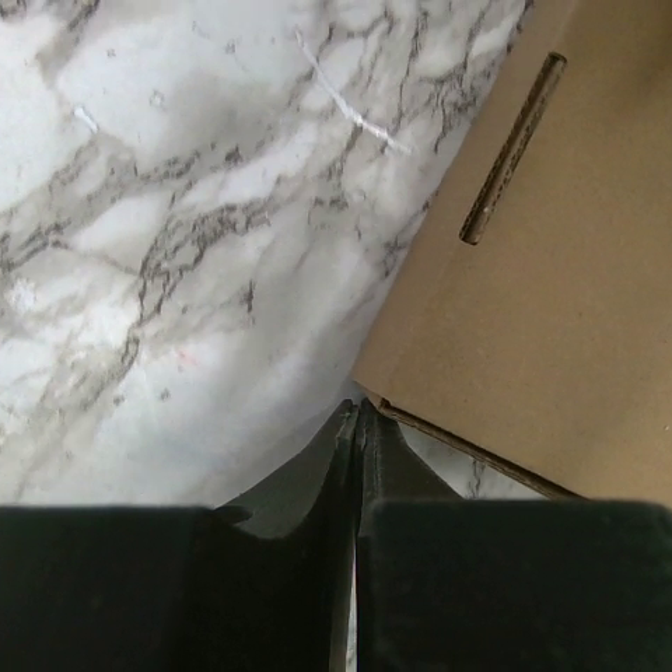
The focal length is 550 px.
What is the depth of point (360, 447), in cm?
10.7
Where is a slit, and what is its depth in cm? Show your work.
Location: (542, 91)
Endpoints: (466, 242), (560, 55)
Size in the image = √((560 - 466)² + (242 - 55)²) = 209 px
Actual size ≈ 5.0 cm
Depth = focal length · actual size / size in the image = 550 · 5.0 / 209 = 13.2 cm
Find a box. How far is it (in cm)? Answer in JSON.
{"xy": [604, 321], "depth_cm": 13.4}
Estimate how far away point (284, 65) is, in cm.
14.1
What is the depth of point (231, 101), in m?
0.138
